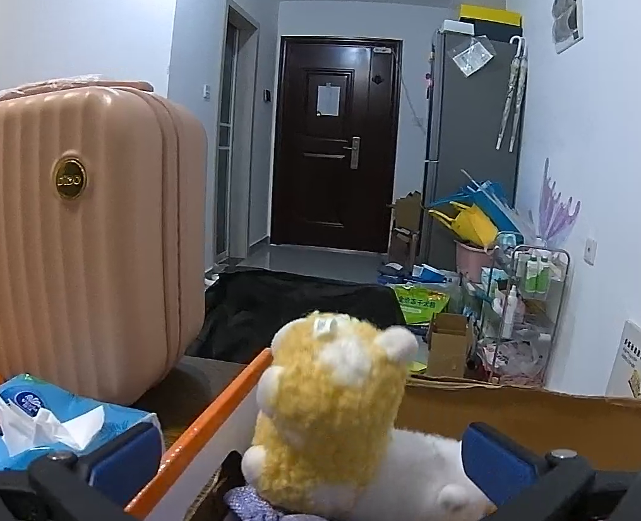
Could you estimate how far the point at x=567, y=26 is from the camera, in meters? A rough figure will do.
1.67 m.
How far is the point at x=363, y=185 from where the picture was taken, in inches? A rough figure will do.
175 in.
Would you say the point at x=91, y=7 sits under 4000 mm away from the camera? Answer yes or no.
Yes.
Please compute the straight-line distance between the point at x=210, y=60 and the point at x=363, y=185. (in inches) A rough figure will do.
79 in.
